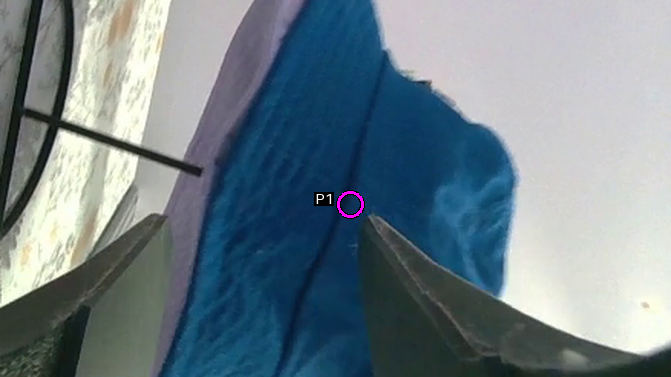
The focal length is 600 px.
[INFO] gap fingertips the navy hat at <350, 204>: 77 mm.
